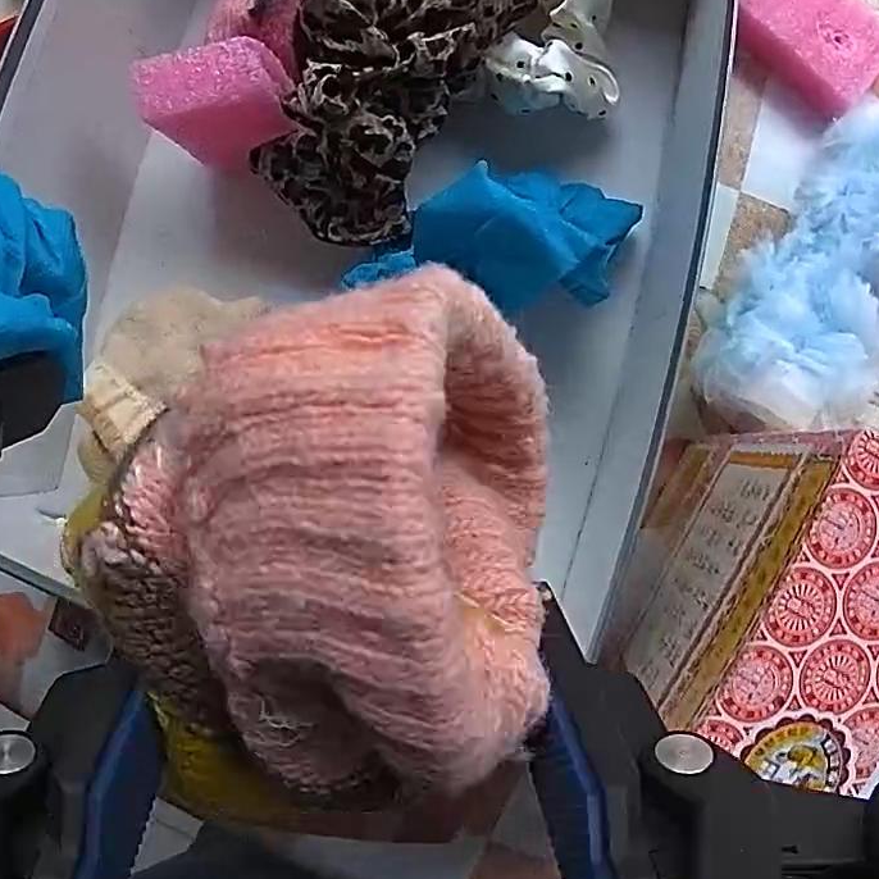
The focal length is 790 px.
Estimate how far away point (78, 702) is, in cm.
8.7
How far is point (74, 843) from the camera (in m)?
0.067
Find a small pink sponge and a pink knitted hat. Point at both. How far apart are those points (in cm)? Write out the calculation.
Small pink sponge: at (806, 27), depth ~ 22.8 cm
Pink knitted hat: at (337, 496), depth ~ 7.0 cm
Offset across the image ~ 21.9 cm
Depth offset = 22.8 - 7.0 = 15.8 cm
Distance = sqrt(offset across the image**2 + depth offset**2) = sqrt(21.9**2 + 15.8**2) = 27.0 cm
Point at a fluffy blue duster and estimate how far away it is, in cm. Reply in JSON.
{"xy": [792, 346], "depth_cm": 20.8}
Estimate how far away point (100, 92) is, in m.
0.263
